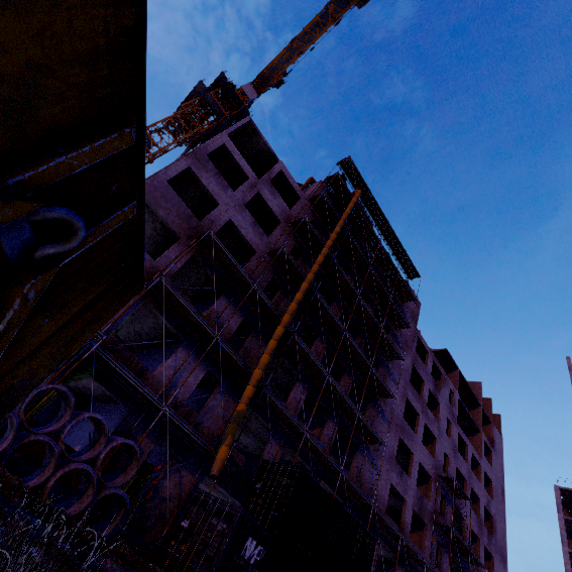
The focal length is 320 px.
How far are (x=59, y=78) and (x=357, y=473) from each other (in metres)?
27.9

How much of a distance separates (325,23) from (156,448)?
4661cm

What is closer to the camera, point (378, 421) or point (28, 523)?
point (28, 523)

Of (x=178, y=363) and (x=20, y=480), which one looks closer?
(x=20, y=480)

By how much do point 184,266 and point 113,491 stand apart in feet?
44.0

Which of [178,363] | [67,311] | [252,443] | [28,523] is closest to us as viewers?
[67,311]

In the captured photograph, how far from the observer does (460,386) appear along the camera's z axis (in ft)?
153

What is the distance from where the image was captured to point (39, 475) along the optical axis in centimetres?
821

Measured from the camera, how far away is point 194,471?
1545cm

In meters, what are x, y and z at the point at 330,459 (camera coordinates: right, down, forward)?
(2.63, 10.50, 20.15)

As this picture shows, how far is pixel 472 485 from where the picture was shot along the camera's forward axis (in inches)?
1517

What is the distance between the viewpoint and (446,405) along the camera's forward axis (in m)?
38.6

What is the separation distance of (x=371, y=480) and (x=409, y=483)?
6004 millimetres

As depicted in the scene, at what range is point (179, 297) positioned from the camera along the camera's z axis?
15143 mm

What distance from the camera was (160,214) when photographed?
56.2 ft

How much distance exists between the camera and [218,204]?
20.4 meters

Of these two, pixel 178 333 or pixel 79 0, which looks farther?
pixel 178 333

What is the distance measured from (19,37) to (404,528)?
34.3 m

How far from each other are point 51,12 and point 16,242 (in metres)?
0.60

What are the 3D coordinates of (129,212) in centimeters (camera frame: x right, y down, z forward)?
(-64, -30, 128)

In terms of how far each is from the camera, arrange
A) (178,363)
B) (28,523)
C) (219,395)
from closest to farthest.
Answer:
(28,523) → (178,363) → (219,395)

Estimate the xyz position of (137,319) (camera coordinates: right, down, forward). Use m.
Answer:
(-8.71, 1.90, 18.54)

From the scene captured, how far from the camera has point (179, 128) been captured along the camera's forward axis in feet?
114
